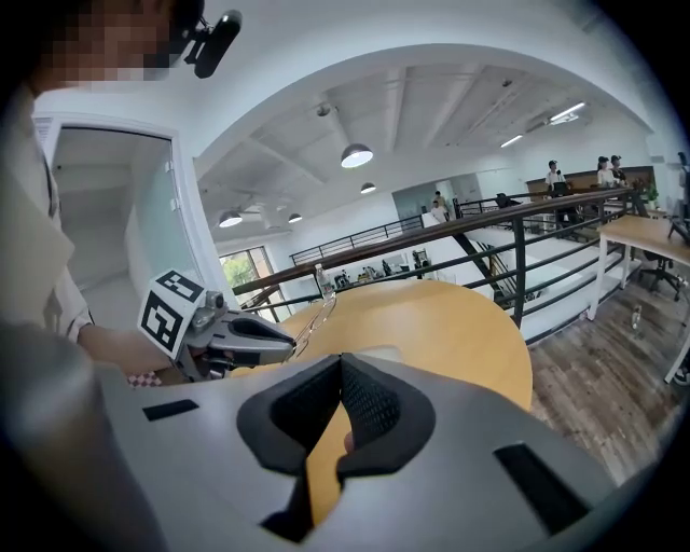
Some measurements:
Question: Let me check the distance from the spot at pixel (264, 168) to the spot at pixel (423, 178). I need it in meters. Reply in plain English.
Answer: Looks like 5.43 m.

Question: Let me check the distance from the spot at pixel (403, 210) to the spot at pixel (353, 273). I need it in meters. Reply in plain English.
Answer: Looks like 3.23 m.

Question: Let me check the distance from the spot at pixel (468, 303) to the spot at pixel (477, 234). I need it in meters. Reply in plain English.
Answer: Looks like 5.54 m.

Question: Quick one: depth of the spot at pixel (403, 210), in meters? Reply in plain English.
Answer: Roughly 5.92 m from the viewpoint.

